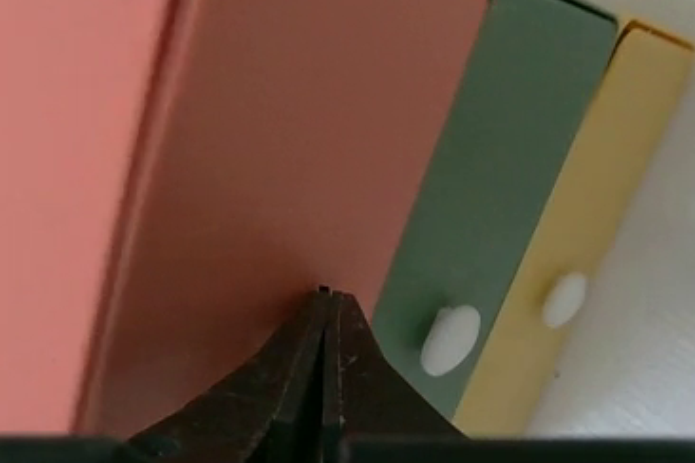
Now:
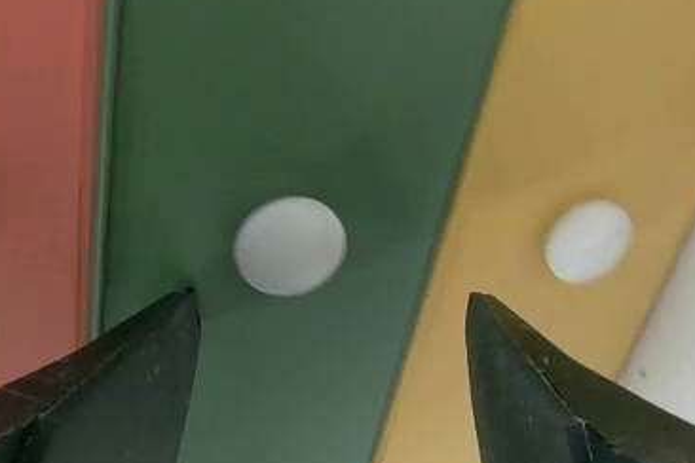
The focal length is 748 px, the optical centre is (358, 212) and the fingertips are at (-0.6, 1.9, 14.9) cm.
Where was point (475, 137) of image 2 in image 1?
[533, 245]
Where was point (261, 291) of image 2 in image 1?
[424, 376]
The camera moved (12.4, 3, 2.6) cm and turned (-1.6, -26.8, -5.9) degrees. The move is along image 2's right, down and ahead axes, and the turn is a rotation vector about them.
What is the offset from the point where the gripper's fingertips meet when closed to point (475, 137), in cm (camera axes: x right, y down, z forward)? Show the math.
Same point in image 1: (533, 245)
Lens distortion: small
With the camera's turn undone = (533, 245) rotated by (1.6, 26.8, 5.9) degrees = (978, 274)
Parallax in x = 978 − 475 = 503 px
Pixels from centre = 978 − 358 = 620 px
Depth = (focal length × move right − pixels from centre × move ahead) ÷ parallax = (748 × 12.4 − 620 × 2.6) ÷ 503 = (9275.2 − 1612) ÷ 503 = 7663.2 ÷ 503 = 15.2 cm
Right of the camera = (x − centre x) × depth ÷ focal length = (475 − 358) × 15.2 ÷ 748 = 2.4 cm
Down from the camera = (y − centre y) × depth ÷ focal length = (137 − 212) × 15.2 ÷ 748 = -1.5 cm
From the fingertips = (right, down, depth) − fingertips = (2.4, -1.5, 15.2) − (-0.6, 1.9, 14.9) = (3.0, -3.4, 0.3) cm
Between the fingers? no
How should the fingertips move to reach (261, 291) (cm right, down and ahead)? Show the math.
Same point in image 1: (424, 376)
Lens distortion: small
With the camera's turn undone = (424, 376) rotated by (1.6, 26.8, 5.9) degrees = (799, 406)
Parallax in x = 799 − 261 = 538 px
Pixels from centre = 799 − 358 = 441 px
Depth = (focal length × move right − pixels from centre × move ahead) ÷ parallax = (748 × 12.4 − 441 × 2.6) ÷ 538 = (9275.2 − 1146.6) ÷ 538 = 8128.6 ÷ 538 = 15.1 cm
Right of the camera = (x − centre x) × depth ÷ focal length = (261 − 358) × 15.1 ÷ 748 = -2.0 cm
Down from the camera = (y − centre y) × depth ÷ focal length = (291 − 212) × 15.1 ÷ 748 = 1.6 cm
From the fingertips = (right, down, depth) − fingertips = (-2.0, 1.6, 15.1) − (-0.6, 1.9, 14.9) = (-1.4, -0.3, 0.2) cm
Between the fingers? yes
